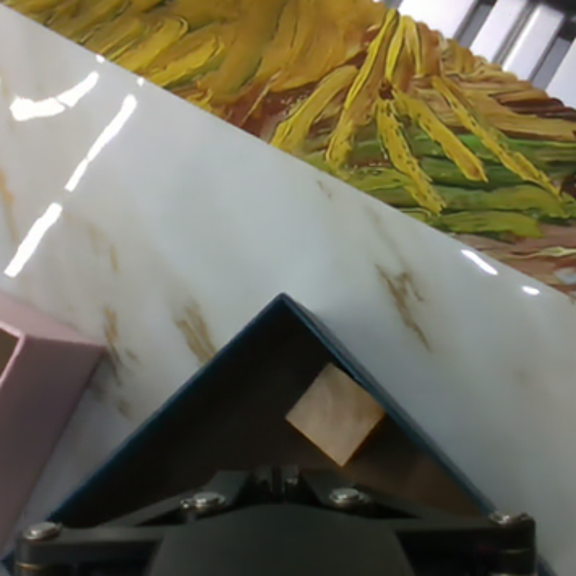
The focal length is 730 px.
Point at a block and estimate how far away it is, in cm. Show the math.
Position in the image: (336, 414)
Edges: (307, 390), (366, 439)
Span in the image = sqrt((366 - 307)^2 + (439 - 390)^2) = 77 px
Physical span: about 3.0 cm
Distance from the camera = focal length * physical span / span in the image = 730 * 3.0 / 77 = 28.4 cm
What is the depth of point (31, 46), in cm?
38.1
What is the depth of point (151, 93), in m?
0.37
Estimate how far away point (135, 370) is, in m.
0.35
